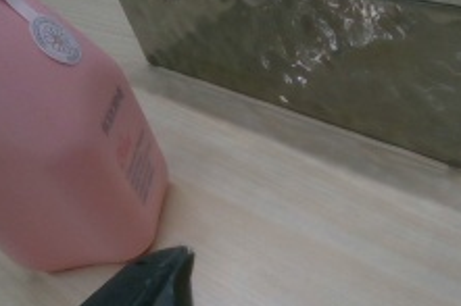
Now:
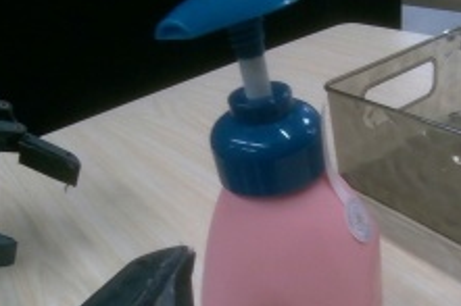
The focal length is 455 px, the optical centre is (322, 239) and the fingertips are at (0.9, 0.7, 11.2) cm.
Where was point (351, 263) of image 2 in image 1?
[50, 84]
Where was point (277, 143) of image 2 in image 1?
out of view
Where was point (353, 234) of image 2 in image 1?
[48, 53]
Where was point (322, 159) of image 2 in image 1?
out of view
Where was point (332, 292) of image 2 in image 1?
[37, 115]
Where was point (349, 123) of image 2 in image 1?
out of view
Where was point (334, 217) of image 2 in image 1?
[15, 34]
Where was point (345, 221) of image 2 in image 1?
[32, 38]
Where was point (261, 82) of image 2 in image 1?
out of view
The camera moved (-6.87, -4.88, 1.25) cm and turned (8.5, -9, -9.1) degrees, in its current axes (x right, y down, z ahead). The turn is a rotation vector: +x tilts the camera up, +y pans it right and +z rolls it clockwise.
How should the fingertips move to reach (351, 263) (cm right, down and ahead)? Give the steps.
Match in image 1: (50, 84)
Lens distortion: small
With the camera's turn undone = (50, 84) rotated by (-8.5, 9, 9.1) degrees = (167, 133)
Parallax in x = 167 − 351 = -184 px
Pixels from centre = 167 − 322 = -155 px
Depth = (focal length × move right − pixels from centre × move ahead) ÷ parallax = (455 × (-6.87) − (-155) × 1.25) ÷ (-184) = (-3125.85 − (-193.75)) ÷ (-184) = -2932.1 ÷ (-184) = 15.9 cm
Right of the camera = (x − centre x) × depth ÷ focal length = (351 − 322) × 15.9 ÷ 455 = 1.0 cm
Down from the camera = (y − centre y) × depth ÷ focal length = (263 − 239) × 15.9 ÷ 455 = 0.8 cm
Offset = (right, down, depth) − fingertips = (1.0, 0.8, 15.9) − (0.9, 0.7, 11.2) = (0.1, 0.1, 4.7) cm
Between the fingers? no
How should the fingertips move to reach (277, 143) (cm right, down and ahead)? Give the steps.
Match in image 1: out of view, so can't triangulate
Depth ≈ 13.7 cm
Right of the camera = (x − centre x) × depth ÷ focal length = (277 − 322) × 13.7 ÷ 455 = -1.4 cm
Down from the camera = (y − centre y) × depth ÷ focal length = (143 − 239) × 13.7 ÷ 455 = -2.9 cm
Offset = (right, down, depth) − fingertips = (-1.4, -2.9, 13.7) − (0.9, 0.7, 11.2) = (-2.3, -3.6, 2.5) cm
Between the fingers? no
